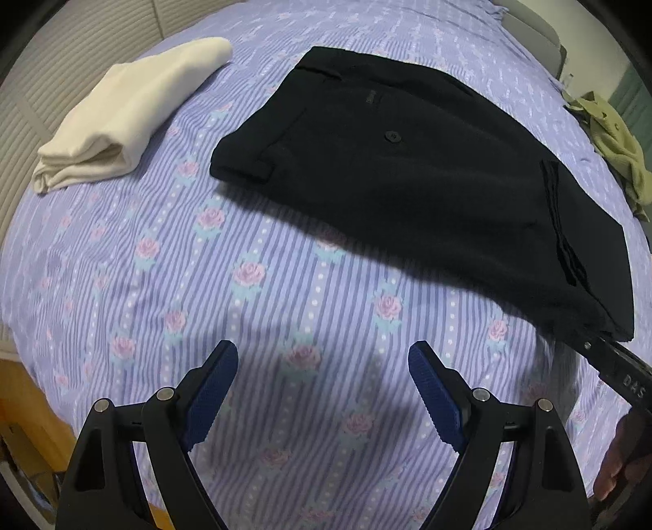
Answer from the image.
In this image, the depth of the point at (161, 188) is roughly 191 millimetres.
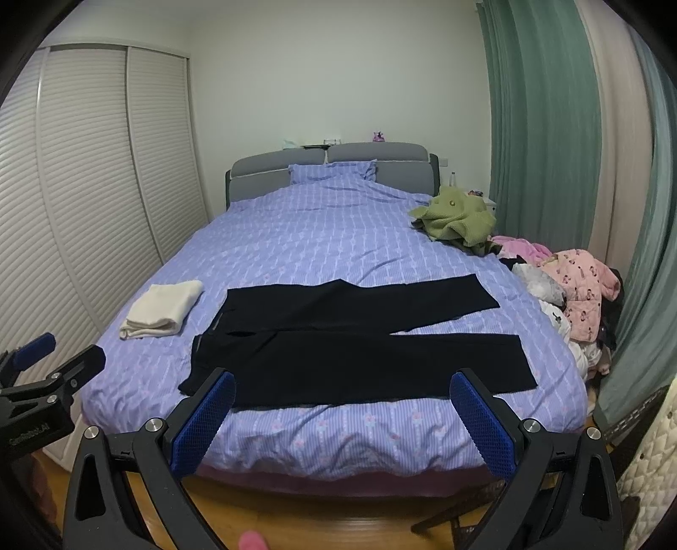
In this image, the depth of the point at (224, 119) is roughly 1977 millimetres.
